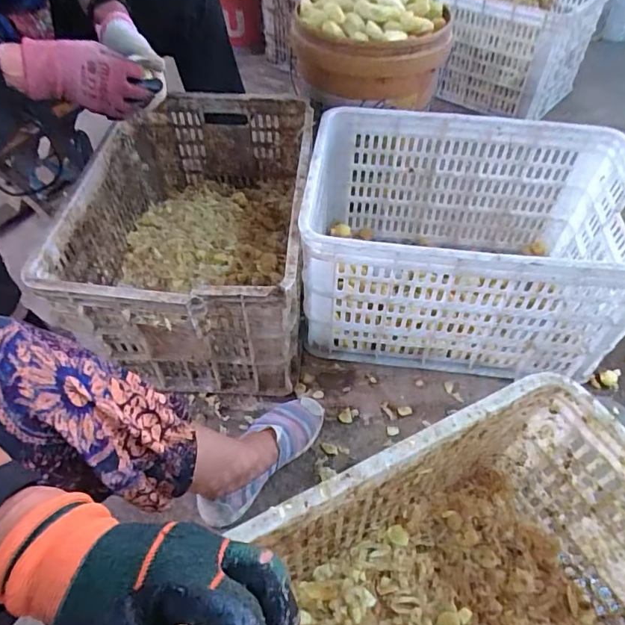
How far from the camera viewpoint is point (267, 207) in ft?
3.214

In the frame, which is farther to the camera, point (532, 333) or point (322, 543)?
point (532, 333)

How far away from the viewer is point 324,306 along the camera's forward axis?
0.744 metres

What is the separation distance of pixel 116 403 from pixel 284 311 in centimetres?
26.2

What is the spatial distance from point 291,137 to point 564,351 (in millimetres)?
636

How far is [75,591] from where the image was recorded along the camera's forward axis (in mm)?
227

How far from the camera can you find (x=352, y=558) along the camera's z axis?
586mm

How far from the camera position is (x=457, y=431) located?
0.458 meters

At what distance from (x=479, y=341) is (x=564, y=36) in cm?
96.6

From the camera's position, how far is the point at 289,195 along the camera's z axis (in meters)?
0.987

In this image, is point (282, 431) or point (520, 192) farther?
point (520, 192)

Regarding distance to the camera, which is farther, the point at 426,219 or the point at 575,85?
the point at 575,85

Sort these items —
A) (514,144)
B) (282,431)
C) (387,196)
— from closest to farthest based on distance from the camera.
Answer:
(282,431) < (514,144) < (387,196)

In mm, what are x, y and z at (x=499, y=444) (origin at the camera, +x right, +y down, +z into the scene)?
(235, 165, 588)

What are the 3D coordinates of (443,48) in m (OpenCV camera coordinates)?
(0.241, -0.485, 0.869)

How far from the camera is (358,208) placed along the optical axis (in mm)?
1013

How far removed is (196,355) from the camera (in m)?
0.710

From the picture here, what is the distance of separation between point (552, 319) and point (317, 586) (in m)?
0.494

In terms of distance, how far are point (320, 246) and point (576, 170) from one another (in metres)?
0.564

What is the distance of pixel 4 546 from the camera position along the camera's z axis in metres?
0.243

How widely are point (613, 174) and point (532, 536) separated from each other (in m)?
0.619

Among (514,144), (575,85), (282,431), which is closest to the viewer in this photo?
(282,431)

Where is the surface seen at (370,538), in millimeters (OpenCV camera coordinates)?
(74, 287, 598)
